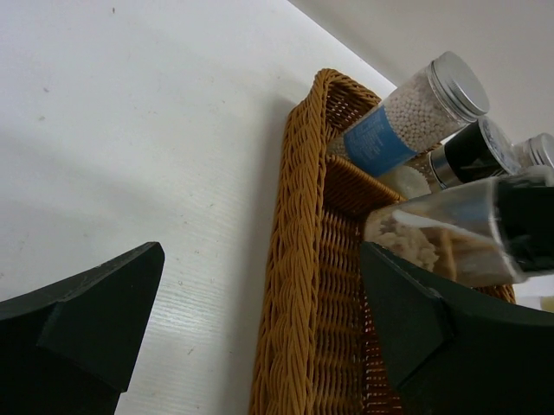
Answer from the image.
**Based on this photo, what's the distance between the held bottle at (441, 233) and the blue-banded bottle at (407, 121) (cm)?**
11.3

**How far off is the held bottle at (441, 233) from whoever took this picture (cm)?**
20.2

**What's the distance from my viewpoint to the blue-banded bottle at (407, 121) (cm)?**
27.3

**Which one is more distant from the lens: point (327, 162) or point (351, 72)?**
point (351, 72)

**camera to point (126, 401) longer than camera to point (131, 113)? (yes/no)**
no

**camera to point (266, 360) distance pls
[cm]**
22.6

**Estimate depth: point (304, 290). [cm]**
21.3

